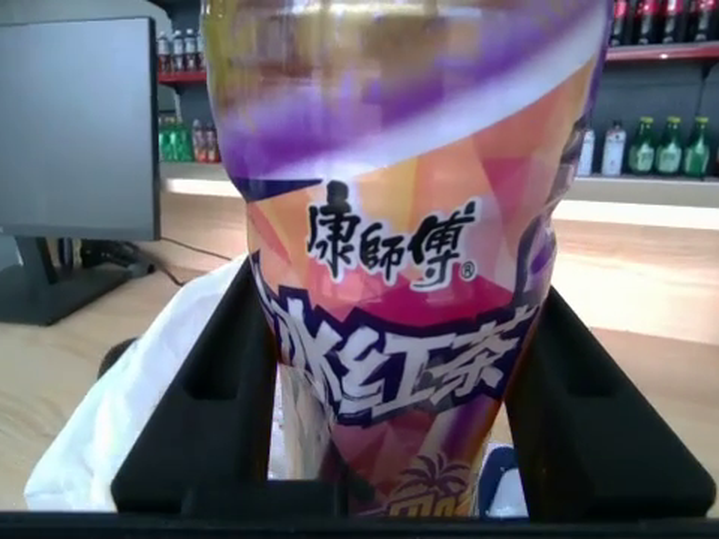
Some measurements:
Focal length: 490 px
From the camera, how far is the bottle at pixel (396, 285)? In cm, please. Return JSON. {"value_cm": 7.1}
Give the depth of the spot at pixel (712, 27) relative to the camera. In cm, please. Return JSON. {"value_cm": 163.1}
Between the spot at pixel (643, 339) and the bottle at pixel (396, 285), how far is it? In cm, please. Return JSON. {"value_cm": 60.8}
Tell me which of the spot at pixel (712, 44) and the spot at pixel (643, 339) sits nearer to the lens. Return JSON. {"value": "spot at pixel (643, 339)"}
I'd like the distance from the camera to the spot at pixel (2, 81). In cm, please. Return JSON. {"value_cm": 65.8}
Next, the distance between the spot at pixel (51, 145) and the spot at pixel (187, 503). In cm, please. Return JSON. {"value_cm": 75.0}
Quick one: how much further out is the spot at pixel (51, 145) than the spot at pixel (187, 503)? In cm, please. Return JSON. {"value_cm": 60.2}
